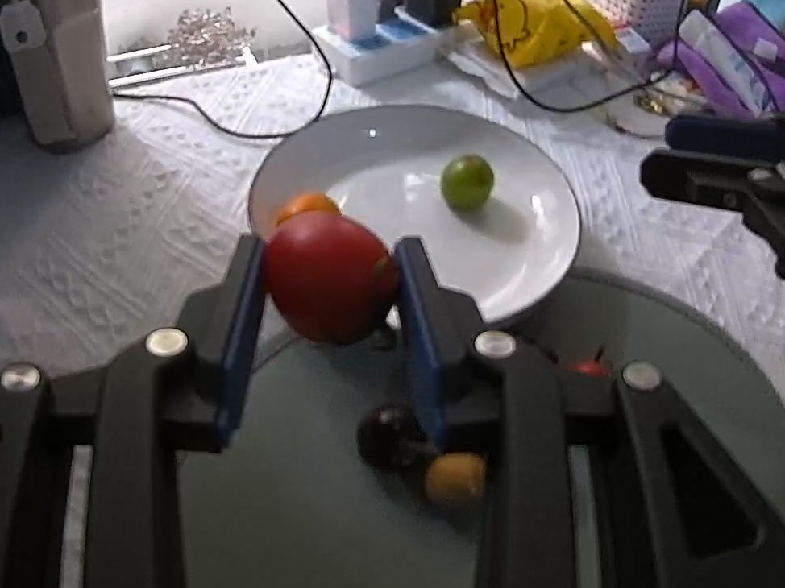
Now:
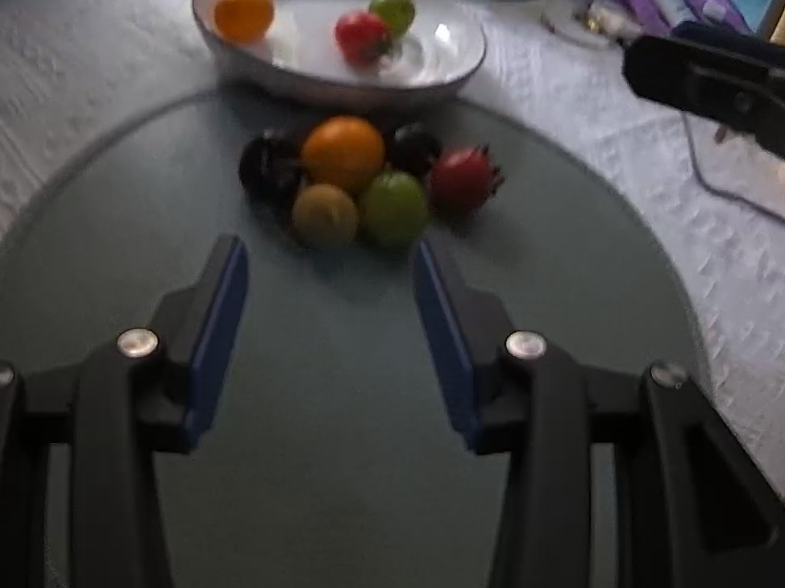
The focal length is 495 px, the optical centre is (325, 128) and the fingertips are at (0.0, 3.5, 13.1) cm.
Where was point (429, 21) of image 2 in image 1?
[516, 190]
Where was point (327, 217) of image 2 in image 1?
[465, 491]
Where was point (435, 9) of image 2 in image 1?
[512, 161]
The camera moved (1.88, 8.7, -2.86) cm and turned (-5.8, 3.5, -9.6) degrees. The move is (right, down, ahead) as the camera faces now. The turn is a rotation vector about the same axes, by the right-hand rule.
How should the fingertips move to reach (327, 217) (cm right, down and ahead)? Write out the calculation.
Match in image 1: (465, 491)
Lens distortion: too large to triangulate
Estimated depth ≈ 17.9 cm
Right of the camera = (x - centre x) × depth / focal length = (327 - 325) × 17.9 / 495 = 0.1 cm
Down from the camera = (y - centre y) × depth / focal length = (217 - 128) × 17.9 / 495 = 3.2 cm
From the fingertips = (right, down, depth) - fingertips = (0.1, 3.2, 17.9) - (0.0, 3.5, 13.1) = (0.1, -0.3, 4.8) cm
Between the fingers? no
